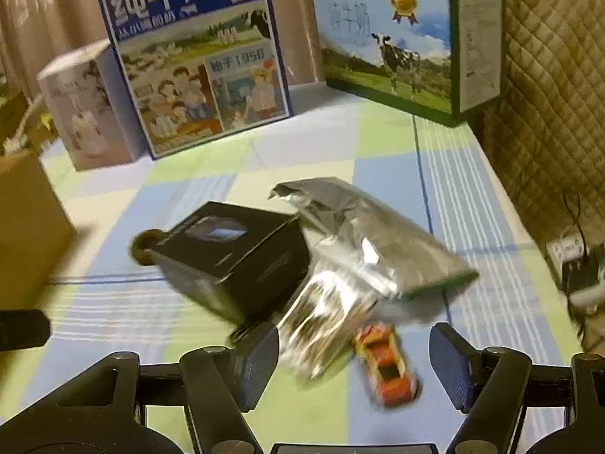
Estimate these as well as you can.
Is the statement that the toy car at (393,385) outsizes the black box at (239,259) in real life untrue?
a. yes b. no
=> a.
From the middle of the image, which direction, right or left, should a sideways sweep go so that it reaches the border having never met the cardboard box at (411,37)?
a. left b. right
=> a.
If a gripper carried one of them right in front of its camera, which would leave less of the scene visible, the toy car or the black box at (239,259)?
a. the black box b. the toy car
=> a.
